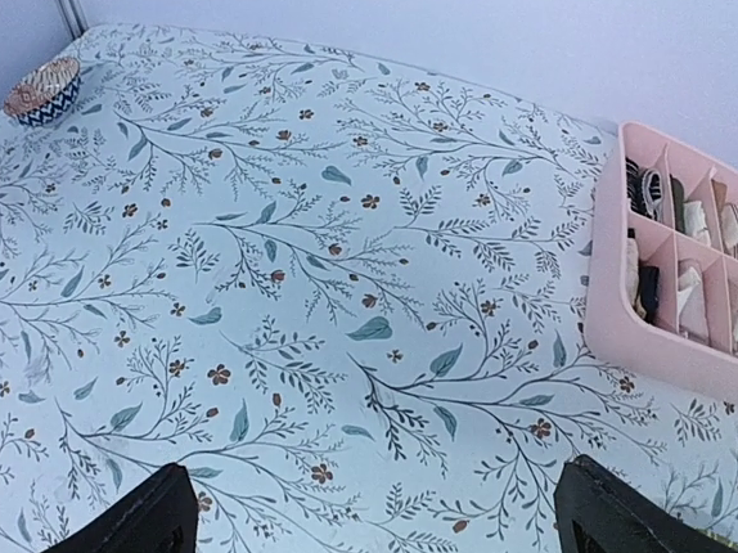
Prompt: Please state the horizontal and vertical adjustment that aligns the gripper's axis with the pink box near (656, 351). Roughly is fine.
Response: In the tool frame, pointing the fingers straight at the pink box near (656, 351) calls for a shift of 8 inches to the right and 3 inches down.

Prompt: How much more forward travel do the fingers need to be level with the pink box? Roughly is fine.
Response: Still 6 inches.

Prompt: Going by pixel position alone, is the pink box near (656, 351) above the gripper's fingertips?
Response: Yes.

